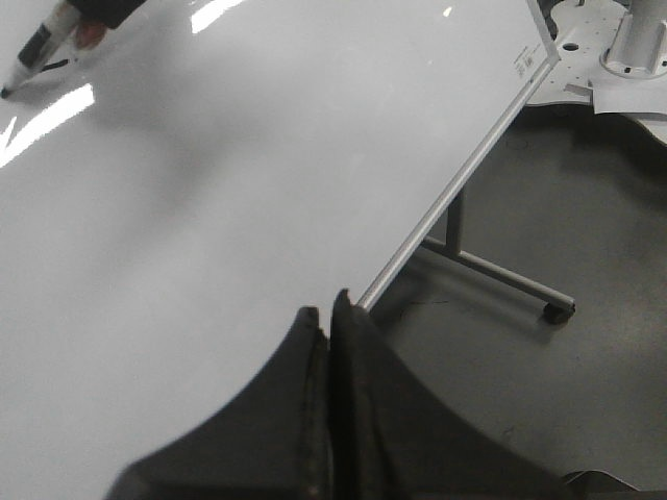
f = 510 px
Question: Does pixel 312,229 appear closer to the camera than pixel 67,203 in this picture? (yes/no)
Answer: No

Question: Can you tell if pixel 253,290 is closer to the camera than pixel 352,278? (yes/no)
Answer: Yes

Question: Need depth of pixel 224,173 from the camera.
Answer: 42.7 cm

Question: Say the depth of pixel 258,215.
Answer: 44.4 cm

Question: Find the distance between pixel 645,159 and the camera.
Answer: 167.4 cm

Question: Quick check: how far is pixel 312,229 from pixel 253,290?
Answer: 8.1 cm

